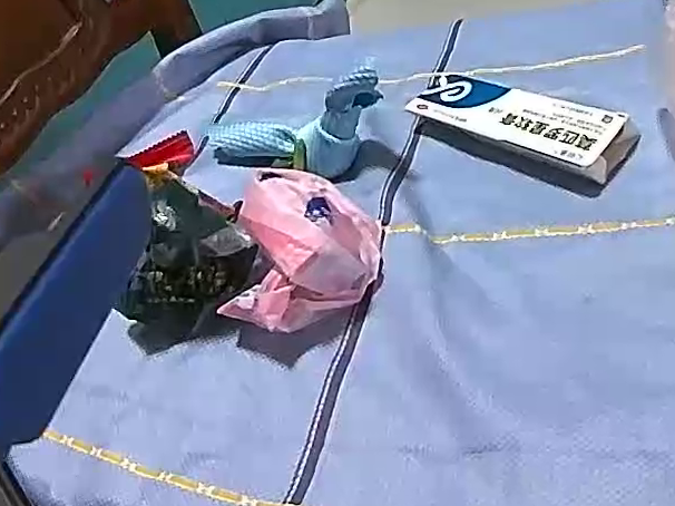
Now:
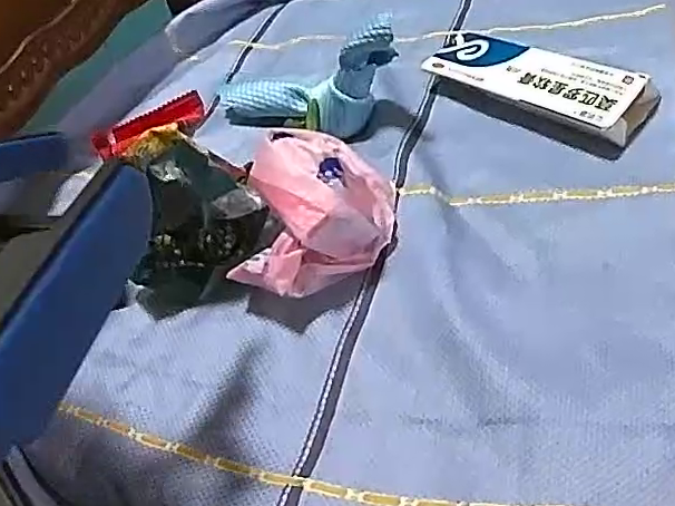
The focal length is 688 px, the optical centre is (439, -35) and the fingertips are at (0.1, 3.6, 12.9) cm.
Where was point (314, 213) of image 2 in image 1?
[302, 251]
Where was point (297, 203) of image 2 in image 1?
[286, 241]
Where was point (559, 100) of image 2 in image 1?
[540, 140]
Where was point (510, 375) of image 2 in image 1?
[494, 405]
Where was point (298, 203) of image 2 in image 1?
[286, 241]
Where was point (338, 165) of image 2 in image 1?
[324, 204]
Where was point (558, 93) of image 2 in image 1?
[539, 132]
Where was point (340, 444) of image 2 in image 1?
[330, 472]
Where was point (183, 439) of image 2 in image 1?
[176, 469]
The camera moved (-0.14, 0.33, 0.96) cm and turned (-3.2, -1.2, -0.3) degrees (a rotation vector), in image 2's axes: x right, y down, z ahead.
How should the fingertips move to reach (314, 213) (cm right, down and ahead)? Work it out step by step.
In image 1: (302, 251)
Lens distortion: too large to triangulate
Depth by eye ≈ 26.6 cm
Right of the camera ≈ -5.1 cm
Down from the camera ≈ 10.2 cm
From the fingertips = (right, down, depth) - fingertips = (-5.1, 10.2, 26.6) - (0.1, 3.6, 12.9) = (-5.2, 6.6, 13.7) cm
Between the fingers? no
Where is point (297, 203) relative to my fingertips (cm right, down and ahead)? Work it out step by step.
In image 1: (286, 241)
Lens distortion: too large to triangulate
Depth by eye ≈ 26.9 cm
Right of the camera ≈ -5.9 cm
Down from the camera ≈ 9.9 cm
From the fingertips = (right, down, depth) - fingertips = (-5.9, 9.9, 26.9) - (0.1, 3.6, 12.9) = (-6.0, 6.3, 14.0) cm
Between the fingers? no
